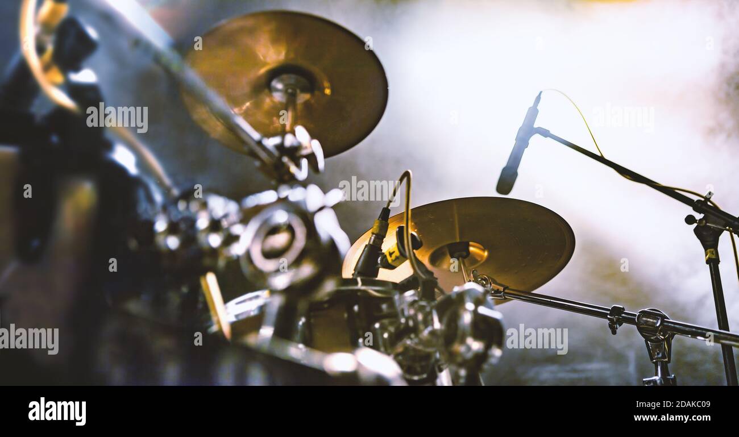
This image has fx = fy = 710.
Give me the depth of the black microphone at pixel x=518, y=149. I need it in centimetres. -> Roughly 130.7 cm.
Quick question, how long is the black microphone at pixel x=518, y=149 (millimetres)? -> Roughly 200 mm.
